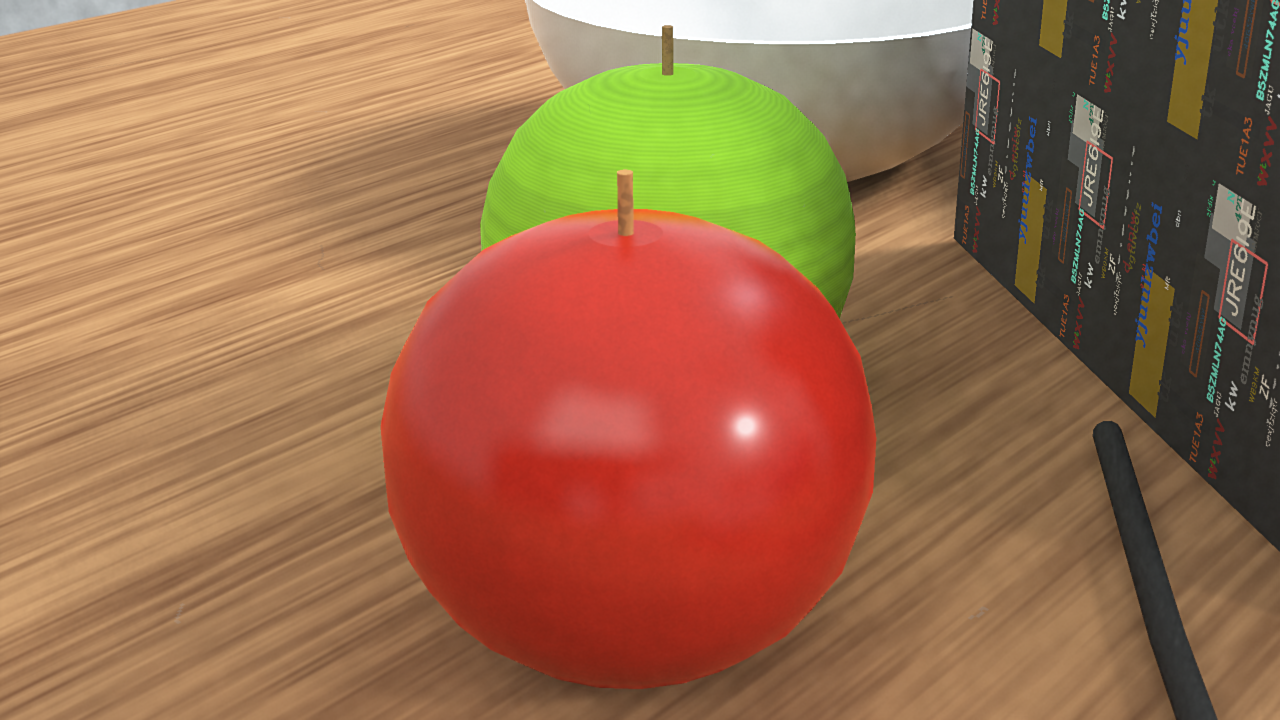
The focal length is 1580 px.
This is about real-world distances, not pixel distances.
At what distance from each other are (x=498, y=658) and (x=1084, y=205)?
7.21 inches

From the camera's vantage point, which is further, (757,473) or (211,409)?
(211,409)

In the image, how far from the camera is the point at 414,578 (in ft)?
0.99

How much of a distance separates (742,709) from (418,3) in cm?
52.6

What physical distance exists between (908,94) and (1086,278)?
0.312 ft

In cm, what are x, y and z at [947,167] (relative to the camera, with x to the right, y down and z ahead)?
(10.0, -6.2, 51.4)

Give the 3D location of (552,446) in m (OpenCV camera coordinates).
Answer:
(-0.013, 0.013, 0.230)

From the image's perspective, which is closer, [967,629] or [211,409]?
[967,629]

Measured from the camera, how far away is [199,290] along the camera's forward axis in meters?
0.43

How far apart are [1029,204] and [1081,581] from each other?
133 mm

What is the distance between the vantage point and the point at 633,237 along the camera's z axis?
251 millimetres

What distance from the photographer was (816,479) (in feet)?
0.79

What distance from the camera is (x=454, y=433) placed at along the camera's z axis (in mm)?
237

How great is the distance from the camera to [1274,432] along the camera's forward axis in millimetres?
304

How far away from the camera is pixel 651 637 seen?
239mm

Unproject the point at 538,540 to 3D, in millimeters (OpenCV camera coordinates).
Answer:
(-15, 26, 232)

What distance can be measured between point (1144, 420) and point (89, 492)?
23.0cm

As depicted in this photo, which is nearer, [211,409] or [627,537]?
[627,537]

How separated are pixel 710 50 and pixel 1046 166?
3.91 inches

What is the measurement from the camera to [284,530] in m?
0.32

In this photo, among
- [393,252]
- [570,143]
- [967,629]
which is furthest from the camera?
[393,252]

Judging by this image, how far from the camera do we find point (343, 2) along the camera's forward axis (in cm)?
73.1

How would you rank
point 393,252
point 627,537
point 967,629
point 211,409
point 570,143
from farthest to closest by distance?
1. point 393,252
2. point 211,409
3. point 570,143
4. point 967,629
5. point 627,537
